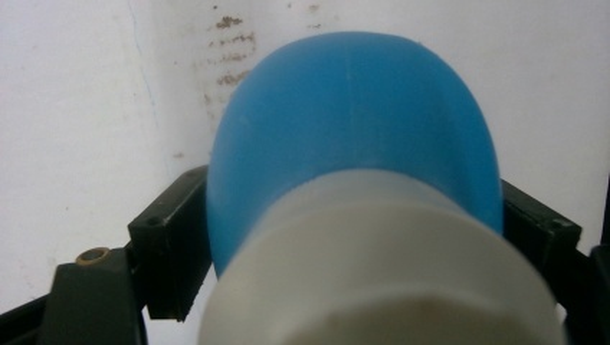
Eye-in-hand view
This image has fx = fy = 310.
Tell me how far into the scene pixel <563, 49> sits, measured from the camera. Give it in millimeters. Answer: Depth: 188 mm.
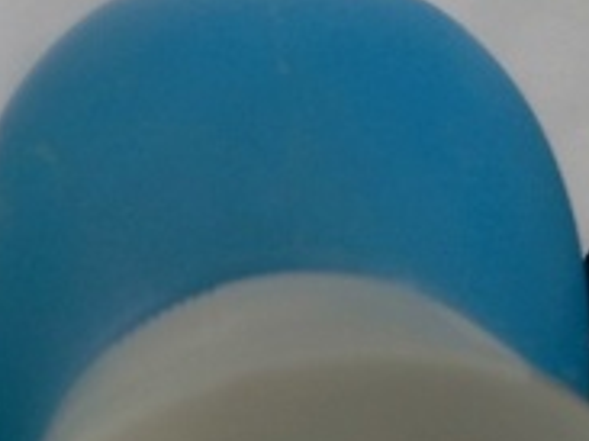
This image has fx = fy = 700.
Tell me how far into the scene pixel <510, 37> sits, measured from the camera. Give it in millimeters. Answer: Depth: 321 mm.
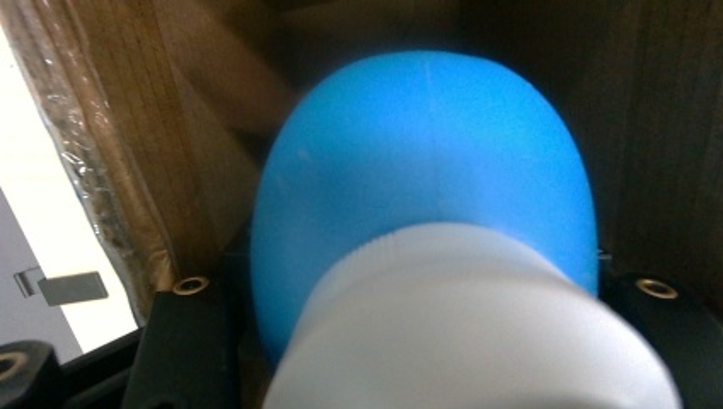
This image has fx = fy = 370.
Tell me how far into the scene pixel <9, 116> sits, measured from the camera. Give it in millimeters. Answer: Depth: 224 mm.
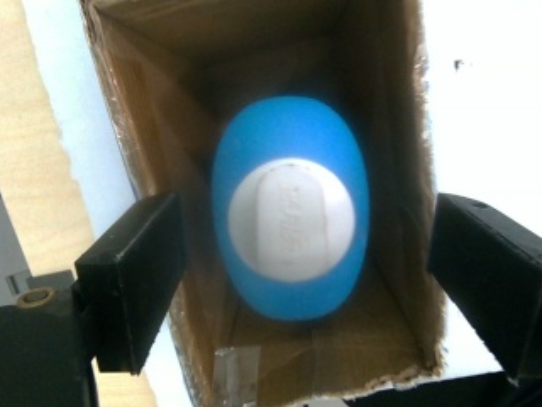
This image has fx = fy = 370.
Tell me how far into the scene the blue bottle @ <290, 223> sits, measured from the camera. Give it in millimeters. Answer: Depth: 91 mm.
